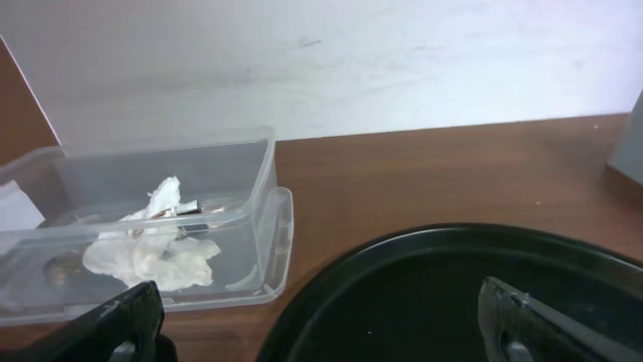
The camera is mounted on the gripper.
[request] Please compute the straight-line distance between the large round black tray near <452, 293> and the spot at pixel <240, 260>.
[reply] ~0.197 m.
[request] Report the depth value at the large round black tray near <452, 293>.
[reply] ~0.289 m.
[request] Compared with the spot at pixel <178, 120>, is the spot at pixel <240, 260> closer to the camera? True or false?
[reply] True.
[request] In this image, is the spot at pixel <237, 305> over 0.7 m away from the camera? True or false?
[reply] False.
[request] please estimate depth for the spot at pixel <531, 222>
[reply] ~0.364 m.
